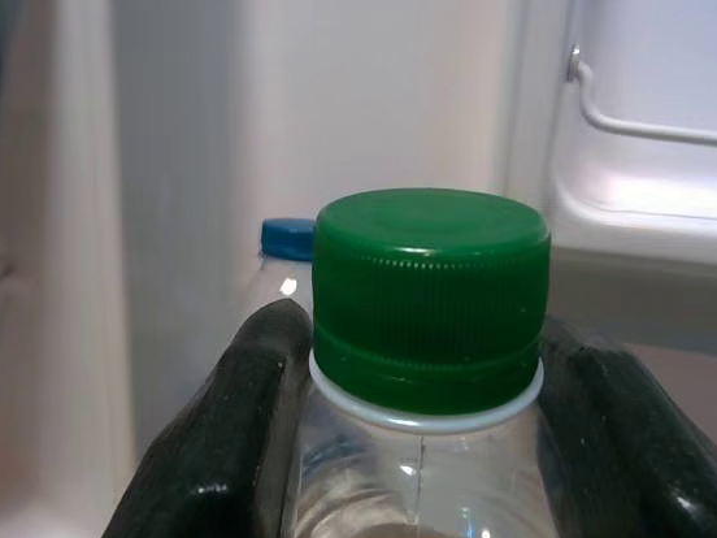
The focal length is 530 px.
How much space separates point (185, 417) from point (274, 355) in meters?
0.014

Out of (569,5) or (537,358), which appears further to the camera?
(569,5)

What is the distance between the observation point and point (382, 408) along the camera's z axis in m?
0.067

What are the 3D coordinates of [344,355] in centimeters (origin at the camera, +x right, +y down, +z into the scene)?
(-0.2, 1.1, 6.7)

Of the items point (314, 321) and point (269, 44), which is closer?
point (314, 321)

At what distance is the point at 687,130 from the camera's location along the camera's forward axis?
17.4 cm

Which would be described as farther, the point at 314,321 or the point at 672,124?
the point at 672,124

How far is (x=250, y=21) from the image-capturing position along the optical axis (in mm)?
228

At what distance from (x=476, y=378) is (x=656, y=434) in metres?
0.021

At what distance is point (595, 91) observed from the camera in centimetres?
18.3

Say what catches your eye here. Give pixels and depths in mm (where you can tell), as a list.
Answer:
- green cap [429, 294]: 59 mm
- blue cap [289, 239]

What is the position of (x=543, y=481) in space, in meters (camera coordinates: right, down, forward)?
(0.026, 0.030, 0.073)

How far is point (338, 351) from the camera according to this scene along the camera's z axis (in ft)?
0.224

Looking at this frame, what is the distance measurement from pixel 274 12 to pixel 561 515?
8.99 inches

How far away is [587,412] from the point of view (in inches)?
2.56

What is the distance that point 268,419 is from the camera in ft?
0.204

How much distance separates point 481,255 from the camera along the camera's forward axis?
59mm

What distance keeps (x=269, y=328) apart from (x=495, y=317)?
3.5 centimetres
